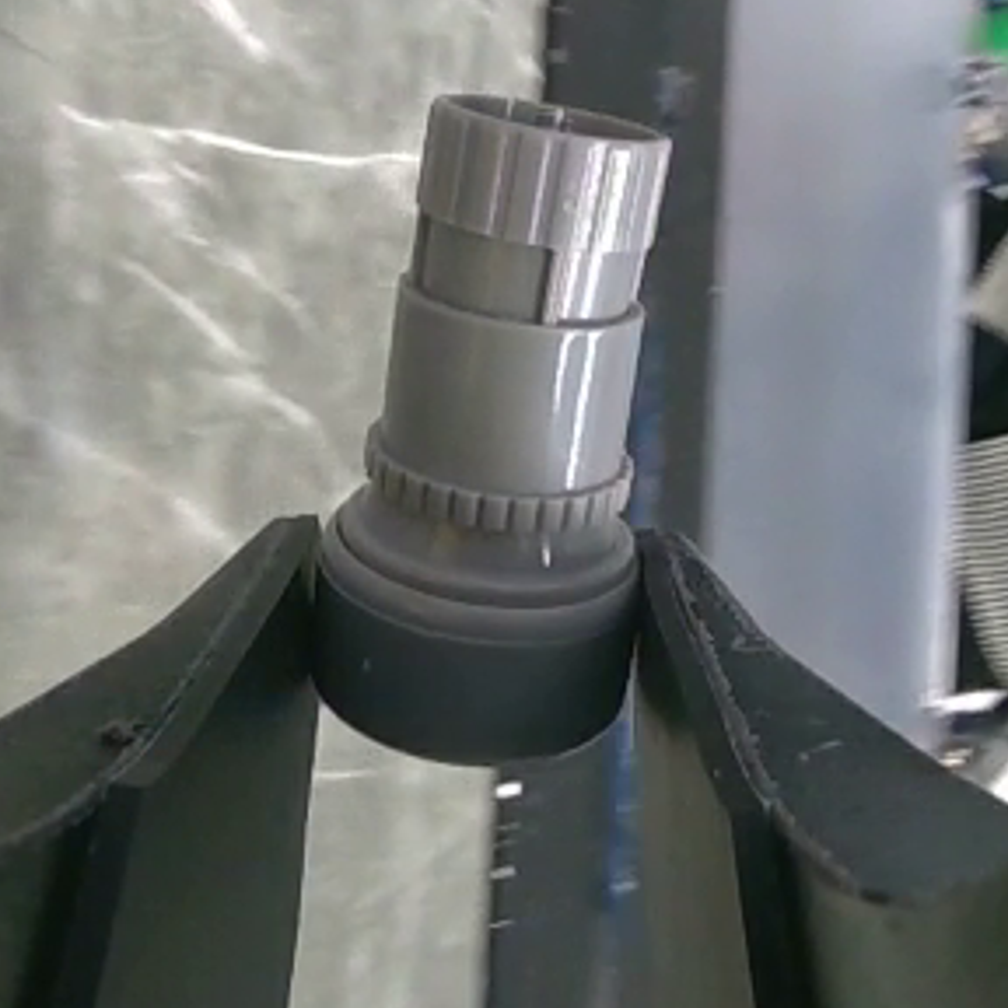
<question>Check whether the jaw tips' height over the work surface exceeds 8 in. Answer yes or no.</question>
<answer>no</answer>
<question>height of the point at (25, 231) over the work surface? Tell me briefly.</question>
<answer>It's 0.0 in up.</answer>
